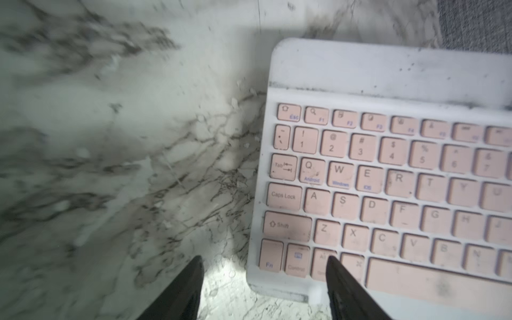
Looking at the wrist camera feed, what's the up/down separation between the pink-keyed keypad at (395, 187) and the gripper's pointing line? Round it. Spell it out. Up three centimetres
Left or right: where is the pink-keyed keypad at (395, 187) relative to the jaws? Right
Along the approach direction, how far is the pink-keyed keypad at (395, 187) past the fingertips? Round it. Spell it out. Two centimetres
